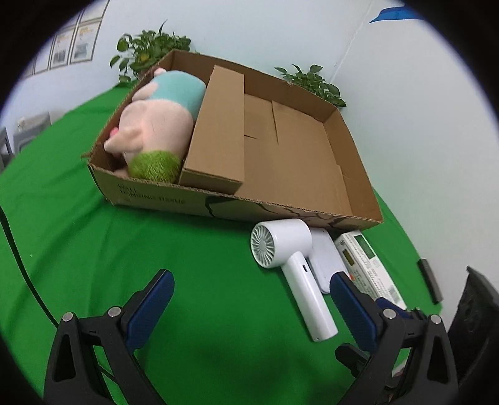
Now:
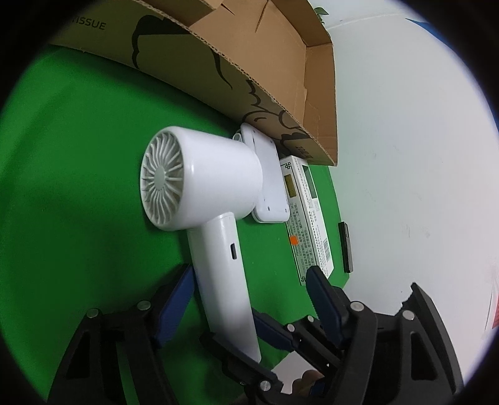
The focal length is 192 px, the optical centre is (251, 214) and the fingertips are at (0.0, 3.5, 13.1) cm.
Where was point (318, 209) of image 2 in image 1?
[378, 265]
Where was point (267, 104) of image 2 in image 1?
[304, 214]
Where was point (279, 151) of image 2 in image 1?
[332, 234]
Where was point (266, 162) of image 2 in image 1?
[322, 247]
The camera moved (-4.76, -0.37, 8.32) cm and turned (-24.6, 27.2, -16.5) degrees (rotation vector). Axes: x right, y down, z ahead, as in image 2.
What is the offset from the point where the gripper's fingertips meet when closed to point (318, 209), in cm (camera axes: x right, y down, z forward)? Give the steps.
Same point in image 1: (378, 265)
Lens distortion: too large to triangulate
Depth ≈ 27.7 cm
Right of the camera ≈ 10.1 cm
Down from the camera ≈ -0.8 cm
Offset = (right, down, depth) − fingertips = (10.1, -0.8, 27.7) − (0.0, 3.5, 13.1) = (10.1, -4.3, 14.6) cm
Between the fingers? no
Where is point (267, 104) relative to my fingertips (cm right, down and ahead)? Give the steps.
Same point in image 1: (304, 214)
Lens distortion: noticeable, but triangulation still works here
Without the rotation = (304, 214) rotated by (24.6, -27.2, 16.5) degrees = (222, 129)
Disparity in x = 222 − 267 = -45 px
Pixels from centre = 222 − 251 = -29 px
Depth = (focal length × move right − pixels from centre × move ahead) ÷ disparity = (192 × (-4.76) − (-29) × 8.32) ÷ (-45) = (-913.92 − (-241.28)) ÷ (-45) = -672.64 ÷ (-45) = 14.9 cm
Right of the camera ≈ 1.4 cm
Down from the camera ≈ -9.7 cm
Offset = (right, down, depth) − fingertips = (1.4, -9.7, 14.9) − (0.0, 3.5, 13.1) = (1.4, -13.2, 1.8) cm
Between the fingers? no
